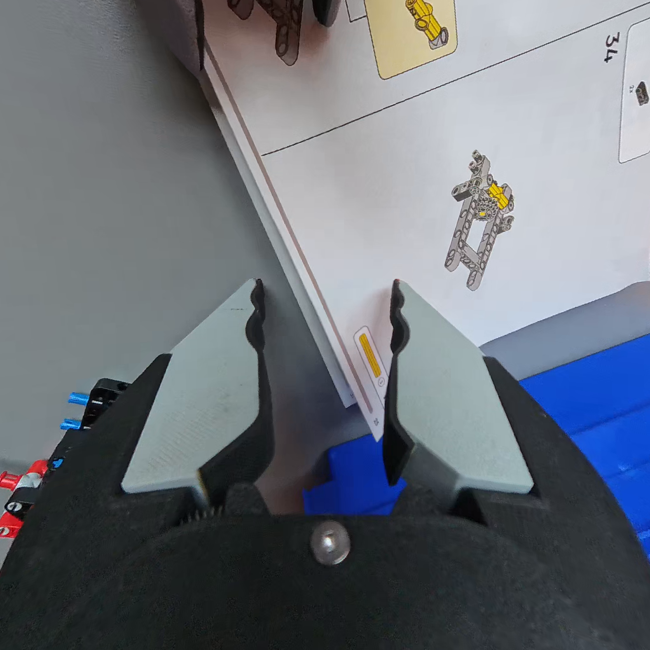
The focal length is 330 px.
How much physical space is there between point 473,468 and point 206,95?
0.463 feet

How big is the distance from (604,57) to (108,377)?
265mm

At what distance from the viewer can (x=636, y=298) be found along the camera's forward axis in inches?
8.27

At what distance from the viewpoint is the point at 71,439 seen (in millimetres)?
137

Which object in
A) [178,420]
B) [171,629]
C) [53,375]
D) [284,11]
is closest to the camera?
[171,629]

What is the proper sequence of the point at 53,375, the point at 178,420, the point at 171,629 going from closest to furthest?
1. the point at 171,629
2. the point at 178,420
3. the point at 53,375

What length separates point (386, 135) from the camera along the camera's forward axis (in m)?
0.134

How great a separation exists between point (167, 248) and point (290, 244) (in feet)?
0.171

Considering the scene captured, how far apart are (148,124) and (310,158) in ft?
0.198

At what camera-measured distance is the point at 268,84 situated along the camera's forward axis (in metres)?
0.119

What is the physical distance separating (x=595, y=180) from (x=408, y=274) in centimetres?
10.4

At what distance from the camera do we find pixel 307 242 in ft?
0.489

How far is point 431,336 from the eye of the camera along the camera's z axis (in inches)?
3.93

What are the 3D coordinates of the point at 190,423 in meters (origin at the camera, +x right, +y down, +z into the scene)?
(-0.029, 0.021, 0.074)

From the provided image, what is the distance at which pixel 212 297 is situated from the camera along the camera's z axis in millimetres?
155

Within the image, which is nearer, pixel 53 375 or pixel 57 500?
pixel 57 500

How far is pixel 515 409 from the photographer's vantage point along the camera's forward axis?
0.253 feet

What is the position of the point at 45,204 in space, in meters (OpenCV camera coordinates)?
(-0.105, -0.046, 0.125)

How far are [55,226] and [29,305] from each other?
3.7cm

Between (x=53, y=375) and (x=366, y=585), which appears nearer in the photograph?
(x=366, y=585)

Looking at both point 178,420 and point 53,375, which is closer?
point 178,420

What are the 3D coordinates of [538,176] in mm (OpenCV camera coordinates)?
(103, -72, 156)

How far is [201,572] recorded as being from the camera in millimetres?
48
